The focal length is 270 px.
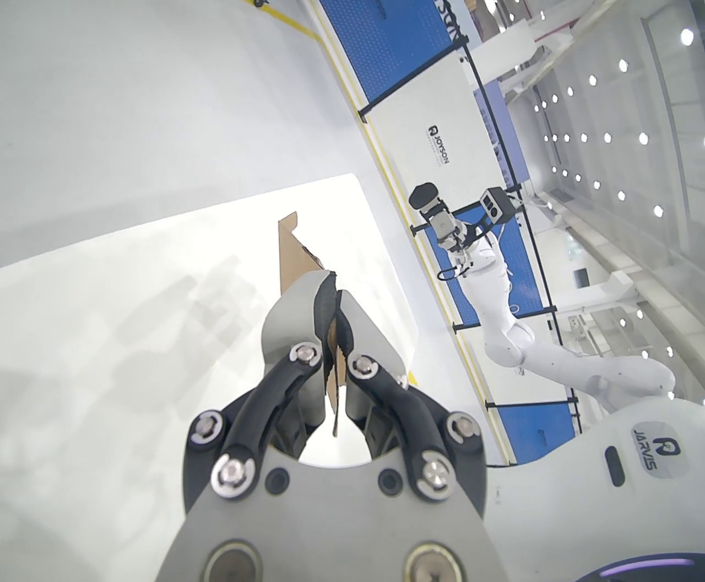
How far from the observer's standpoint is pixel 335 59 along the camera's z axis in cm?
271.6

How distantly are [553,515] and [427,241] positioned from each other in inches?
123.26

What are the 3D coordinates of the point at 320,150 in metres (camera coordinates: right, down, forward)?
(-0.125, -1.091, 1.964)

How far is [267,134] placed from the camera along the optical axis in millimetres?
1502

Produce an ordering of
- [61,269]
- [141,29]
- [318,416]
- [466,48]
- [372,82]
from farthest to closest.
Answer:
[372,82] → [466,48] → [141,29] → [61,269] → [318,416]

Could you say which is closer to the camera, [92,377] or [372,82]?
[92,377]

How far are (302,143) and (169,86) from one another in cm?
88.7

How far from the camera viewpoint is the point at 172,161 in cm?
99.9

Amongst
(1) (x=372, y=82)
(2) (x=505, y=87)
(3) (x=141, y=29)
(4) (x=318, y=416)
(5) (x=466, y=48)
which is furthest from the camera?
(2) (x=505, y=87)

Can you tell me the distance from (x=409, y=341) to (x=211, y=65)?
165.6 cm

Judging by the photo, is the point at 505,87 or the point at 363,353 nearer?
the point at 363,353

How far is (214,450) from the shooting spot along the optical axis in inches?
2.59

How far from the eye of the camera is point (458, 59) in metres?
2.325

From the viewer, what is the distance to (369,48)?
8.458 feet

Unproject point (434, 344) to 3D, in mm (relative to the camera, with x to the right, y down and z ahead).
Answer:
(1073, 541, 2893)

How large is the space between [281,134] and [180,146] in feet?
2.493

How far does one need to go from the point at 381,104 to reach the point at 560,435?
15.933 feet

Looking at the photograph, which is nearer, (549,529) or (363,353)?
(363,353)

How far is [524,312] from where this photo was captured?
3082mm

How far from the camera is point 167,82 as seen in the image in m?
1.055

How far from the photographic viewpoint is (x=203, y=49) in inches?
49.68

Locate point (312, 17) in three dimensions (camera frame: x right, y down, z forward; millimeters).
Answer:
(-260, -2901, 2569)

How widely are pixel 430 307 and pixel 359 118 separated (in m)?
2.269
